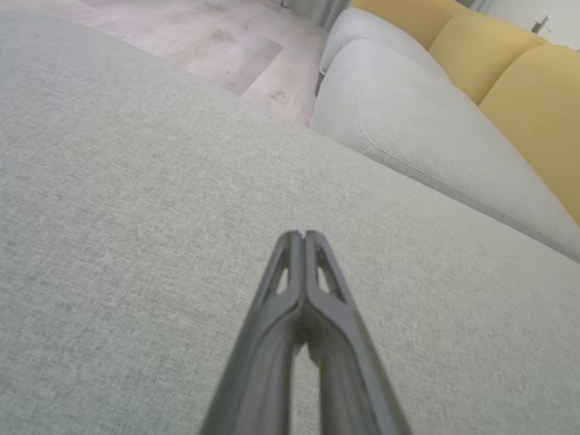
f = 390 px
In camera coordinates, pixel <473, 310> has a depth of 28.4 cm.
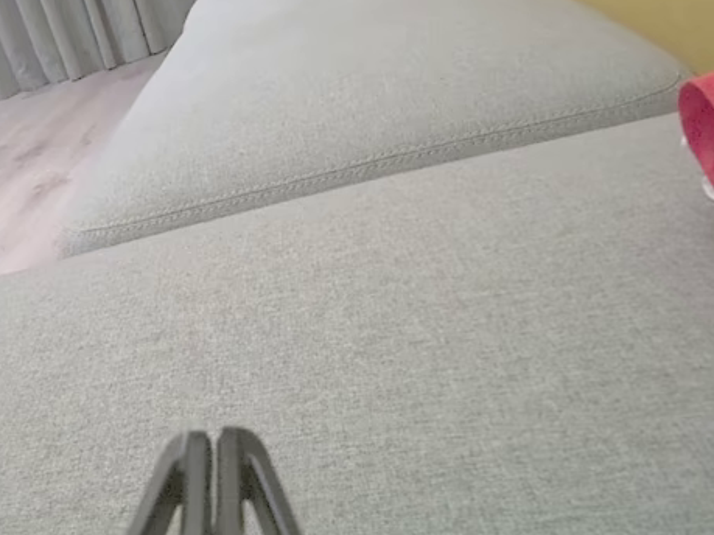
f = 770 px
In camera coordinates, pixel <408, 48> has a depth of 77.2 cm.
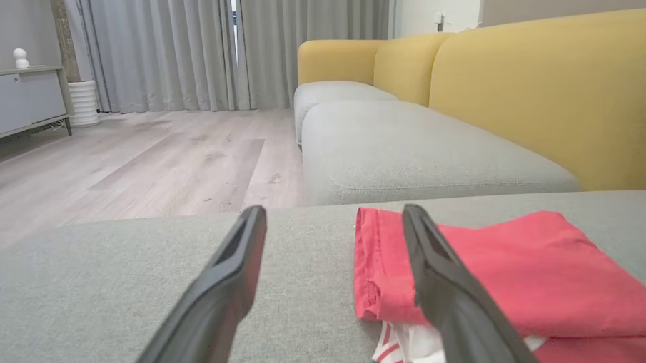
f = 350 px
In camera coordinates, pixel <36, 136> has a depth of 256.1 cm.
